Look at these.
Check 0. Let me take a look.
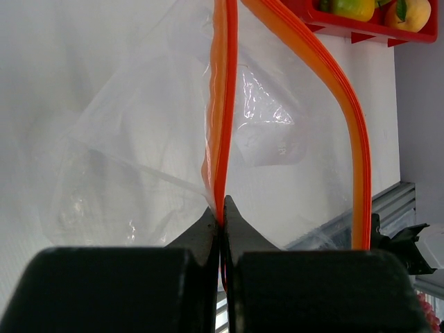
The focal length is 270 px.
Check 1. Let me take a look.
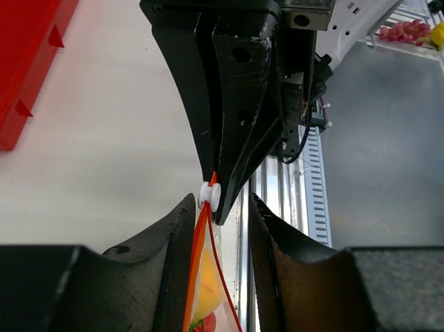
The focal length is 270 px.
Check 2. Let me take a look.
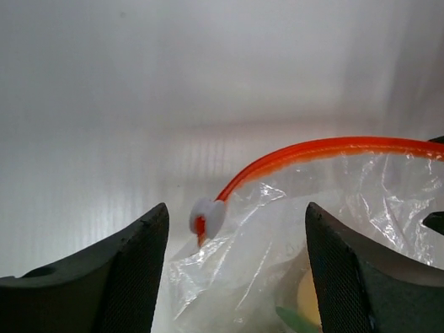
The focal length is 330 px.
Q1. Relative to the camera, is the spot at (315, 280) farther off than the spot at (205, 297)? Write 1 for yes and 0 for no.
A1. 0

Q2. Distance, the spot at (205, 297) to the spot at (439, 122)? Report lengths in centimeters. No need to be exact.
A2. Between the spot at (205, 297) and the spot at (439, 122), the distance is 27 cm.

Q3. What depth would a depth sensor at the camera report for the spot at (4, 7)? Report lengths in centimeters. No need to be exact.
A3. The distance between the lens and the spot at (4, 7) is 16 cm.

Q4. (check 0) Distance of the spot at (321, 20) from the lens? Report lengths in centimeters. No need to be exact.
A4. Along the camera's viewing axis, the spot at (321, 20) is 38 cm out.

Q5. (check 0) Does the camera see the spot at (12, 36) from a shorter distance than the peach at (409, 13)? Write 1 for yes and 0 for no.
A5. 1

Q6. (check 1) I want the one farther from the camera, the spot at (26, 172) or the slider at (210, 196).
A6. Comparing the slider at (210, 196) and the spot at (26, 172), the more distant object is the spot at (26, 172).

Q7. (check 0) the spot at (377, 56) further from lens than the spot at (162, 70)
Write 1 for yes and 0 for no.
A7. 1

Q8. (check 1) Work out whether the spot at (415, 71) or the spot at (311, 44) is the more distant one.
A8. Looking at the spot at (415, 71) and the spot at (311, 44), the one further back is the spot at (415, 71).

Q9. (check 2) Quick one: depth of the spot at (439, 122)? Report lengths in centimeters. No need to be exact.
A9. From where the picture was taken, the spot at (439, 122) is about 31 cm away.

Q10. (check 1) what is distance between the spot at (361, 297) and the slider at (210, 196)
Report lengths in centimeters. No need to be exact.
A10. The distance from the spot at (361, 297) to the slider at (210, 196) is 12 cm.

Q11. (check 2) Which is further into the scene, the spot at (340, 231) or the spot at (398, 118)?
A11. Between the spot at (398, 118) and the spot at (340, 231), the one that lies farther from the camera is the spot at (398, 118).

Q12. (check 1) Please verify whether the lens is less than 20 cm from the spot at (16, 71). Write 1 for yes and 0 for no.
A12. 0

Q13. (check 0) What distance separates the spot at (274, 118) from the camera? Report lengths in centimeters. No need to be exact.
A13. Seen from the camera, the spot at (274, 118) lies at a depth of 43 cm.

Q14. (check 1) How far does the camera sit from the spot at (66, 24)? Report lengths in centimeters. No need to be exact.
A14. The distance between the lens and the spot at (66, 24) is 48 cm.

